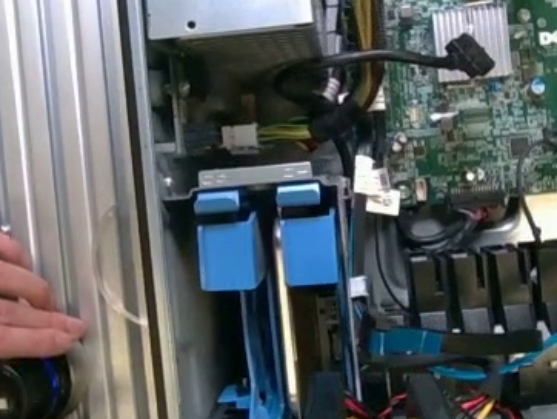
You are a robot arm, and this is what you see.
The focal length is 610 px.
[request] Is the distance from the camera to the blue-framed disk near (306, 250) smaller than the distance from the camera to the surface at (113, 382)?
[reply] yes
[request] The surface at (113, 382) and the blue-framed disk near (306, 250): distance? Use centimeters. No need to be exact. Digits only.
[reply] 25
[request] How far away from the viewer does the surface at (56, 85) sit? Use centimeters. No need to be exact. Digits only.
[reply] 42
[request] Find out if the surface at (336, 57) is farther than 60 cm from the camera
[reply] no
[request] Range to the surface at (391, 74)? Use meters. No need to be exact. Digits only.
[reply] 0.37
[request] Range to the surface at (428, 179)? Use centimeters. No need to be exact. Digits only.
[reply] 37
